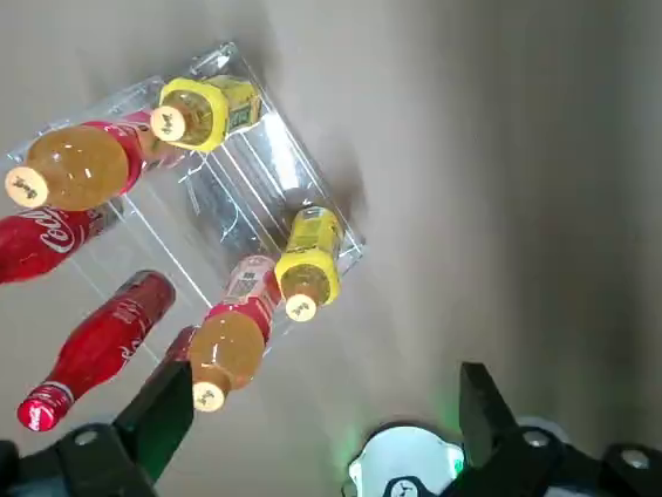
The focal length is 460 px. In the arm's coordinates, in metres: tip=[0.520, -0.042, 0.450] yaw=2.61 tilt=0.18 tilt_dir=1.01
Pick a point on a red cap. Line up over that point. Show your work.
Red cap: pixel (48, 402)
Spot straight below the gripper: (355, 156)
Error right in the image ≈ -0.210 m
Error up in the image ≈ -0.120 m
Image right, in the arm's axes = (cos(yaw), sin(yaw)) = (cos(2.61), sin(2.61)) = (-0.862, 0.507)
Image up, in the arm's axes = (-sin(yaw), cos(yaw)) = (-0.507, -0.862)
Move = error right * image right + error up * image up = -0.210 * (-0.862, 0.507) + (-0.120) * (-0.507, -0.862) = (0.242, -0.003) m
New position = tip + move = (0.520, -0.042) + (0.242, -0.003) = (0.762, -0.045) m
Distance to move = sqrt(0.242^2 + (-0.003)^2) = 0.242 m
Already lined up (within 0.02 m)? 0.242 >= 0.02, so no
